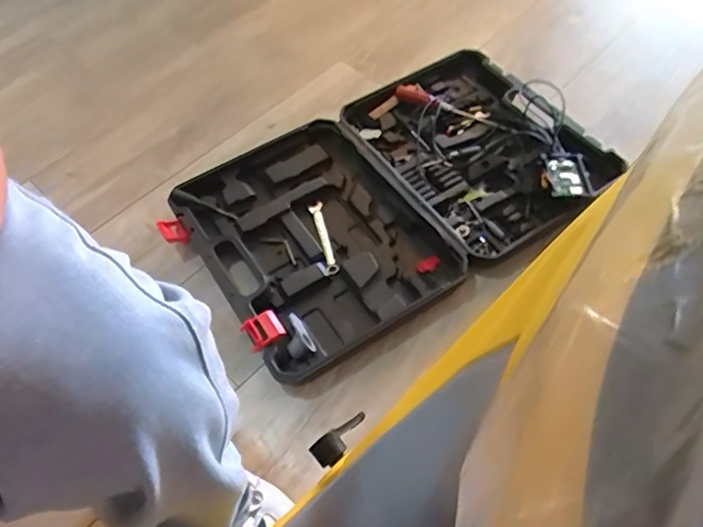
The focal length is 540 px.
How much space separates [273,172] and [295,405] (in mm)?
403

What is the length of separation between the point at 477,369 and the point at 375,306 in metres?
0.502

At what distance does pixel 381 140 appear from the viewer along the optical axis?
3.147 ft

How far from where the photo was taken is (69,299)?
0.215m

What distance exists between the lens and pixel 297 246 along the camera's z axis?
84.6 centimetres

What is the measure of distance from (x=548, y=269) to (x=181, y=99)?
97.9 cm

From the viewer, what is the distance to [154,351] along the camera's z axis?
23.2 centimetres

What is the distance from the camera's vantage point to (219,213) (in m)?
0.883

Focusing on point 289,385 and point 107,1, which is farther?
point 107,1

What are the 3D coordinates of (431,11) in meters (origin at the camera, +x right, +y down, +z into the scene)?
(0.163, -0.512, 1.089)

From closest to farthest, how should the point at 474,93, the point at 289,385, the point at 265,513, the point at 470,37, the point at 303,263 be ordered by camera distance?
the point at 265,513 → the point at 289,385 → the point at 303,263 → the point at 474,93 → the point at 470,37

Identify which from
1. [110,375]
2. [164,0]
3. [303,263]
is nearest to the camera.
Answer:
[110,375]

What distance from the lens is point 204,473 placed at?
0.301 metres

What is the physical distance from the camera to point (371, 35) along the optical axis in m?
1.127

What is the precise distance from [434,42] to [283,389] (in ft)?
2.359

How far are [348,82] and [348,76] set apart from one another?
14 millimetres

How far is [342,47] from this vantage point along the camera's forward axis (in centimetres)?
111.9

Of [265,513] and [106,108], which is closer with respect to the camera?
[265,513]

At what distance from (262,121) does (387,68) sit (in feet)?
0.932

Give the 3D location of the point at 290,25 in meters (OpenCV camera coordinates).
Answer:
(-0.142, -0.550, 1.238)

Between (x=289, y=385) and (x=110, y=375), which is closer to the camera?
(x=110, y=375)

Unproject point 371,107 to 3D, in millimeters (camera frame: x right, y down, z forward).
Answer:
(37, -289, 992)

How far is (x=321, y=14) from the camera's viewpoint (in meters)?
1.221
